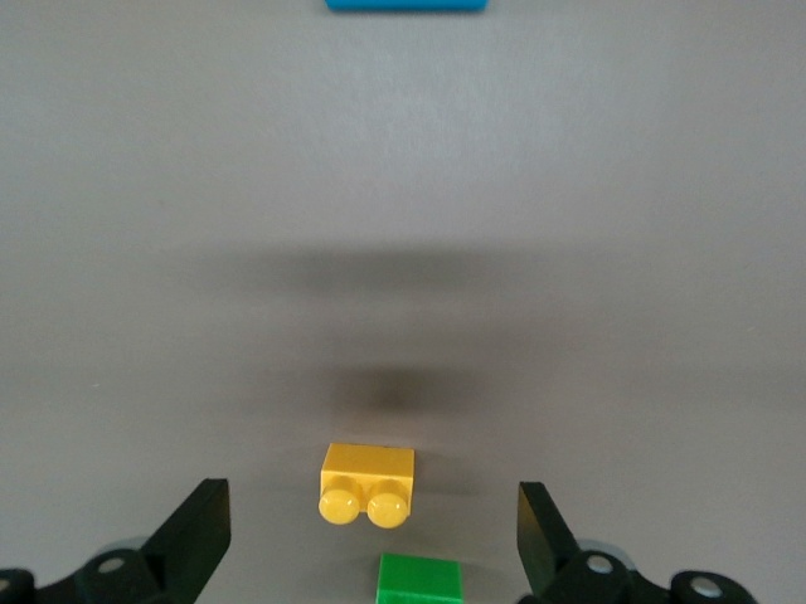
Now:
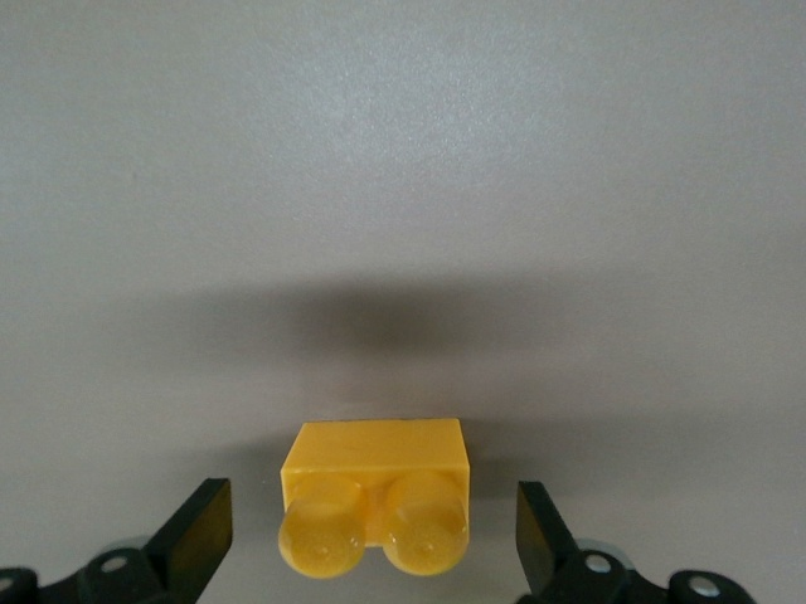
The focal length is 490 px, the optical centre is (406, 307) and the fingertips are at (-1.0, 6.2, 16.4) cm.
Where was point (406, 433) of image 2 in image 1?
[384, 455]
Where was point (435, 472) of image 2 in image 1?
[396, 479]
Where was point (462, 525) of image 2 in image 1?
[405, 506]
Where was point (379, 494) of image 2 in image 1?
[368, 489]
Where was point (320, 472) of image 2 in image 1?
[339, 474]
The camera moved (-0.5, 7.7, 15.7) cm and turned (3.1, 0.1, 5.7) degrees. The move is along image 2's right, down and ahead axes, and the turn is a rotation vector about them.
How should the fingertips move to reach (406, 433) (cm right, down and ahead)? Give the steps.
Same point in image 1: (384, 455)
Lens distortion: small
Corrected for the turn = (384, 455) rotated by (-3.1, -0.1, -5.7) degrees = (399, 486)
Shift in y = 486 - 433 = 53 px
Pixels from centre = 486 - 307 = 179 px
Depth = (focal length * move down - pixels from centre * move ahead) / shift = (490 * 7.7 - 179 * 15.7) / 53 = (3773 - 2810.3) / 53 = 962.7 / 53 = 18.2 cm
Right of the camera = (x - centre x) * depth / focal length = (406 - 406) * 18.2 / 490 = 0.0 cm
Down from the camera = (y - centre y) * depth / focal length = (433 - 307) * 18.2 / 490 = 4.7 cm
From the fingertips = (right, down, depth) - fingertips = (0.0, 4.7, 18.2) - (-1.0, 6.2, 16.4) = (1.0, -1.5, 1.8) cm
Is that point where the fingertips would close? no
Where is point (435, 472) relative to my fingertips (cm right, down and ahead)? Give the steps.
Same point in image 1: (396, 479)
Lens distortion: small
Corrected for the turn = (396, 479) rotated by (-3.1, -0.1, -5.7) degrees = (414, 510)
Shift in y = 510 - 472 = 38 px
Pixels from centre = 510 - 307 = 203 px
Depth = (focal length * move down - pixels from centre * move ahead) / shift = (490 * 7.7 - 203 * 15.7) / 38 = (3773 - 3187.1) / 38 = 585.9 / 38 = 15.4 cm
Right of the camera = (x - centre x) * depth / focal length = (435 - 406) * 15.4 / 490 = 0.9 cm
Down from the camera = (y - centre y) * depth / focal length = (472 - 307) * 15.4 / 490 = 5.2 cm
From the fingertips = (right, down, depth) - fingertips = (0.9, 5.2, 15.4) - (-1.0, 6.2, 16.4) = (1.9, -1.0, -1.0) cm
Is that point where the fingertips would close? maybe
